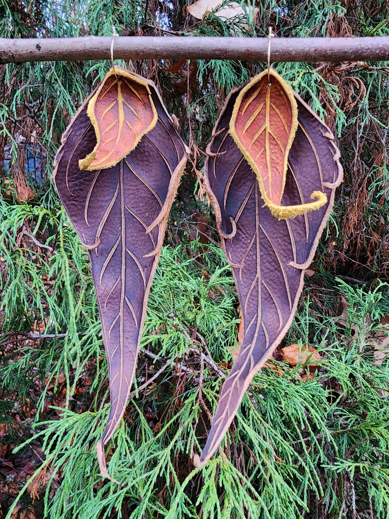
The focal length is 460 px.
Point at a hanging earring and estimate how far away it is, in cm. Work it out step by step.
Position in the image: (265, 218)
Opposite edges: (206, 460), (271, 34)
Size in pixels = sqrt((271 - 206)^2 + (460 - 34)^2) = 431 px
Physical size: about 16.7 cm
Depth = focal length * physical size / size in pixels = 460 * 16.7 / 431 = 17.8 cm
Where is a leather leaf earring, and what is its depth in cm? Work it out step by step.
Position in the image: (119, 210)
Opposite edges: (107, 475), (122, 70)
Size in pixels = sqrt((122 - 107)^2 + (475 - 70)^2) = 405 px
Physical size: about 16.3 cm
Depth = focal length * physical size / size in pixels = 460 * 16.3 / 405 = 18.5 cm
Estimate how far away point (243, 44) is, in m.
0.180
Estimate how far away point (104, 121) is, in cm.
17.7
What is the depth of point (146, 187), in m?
0.188
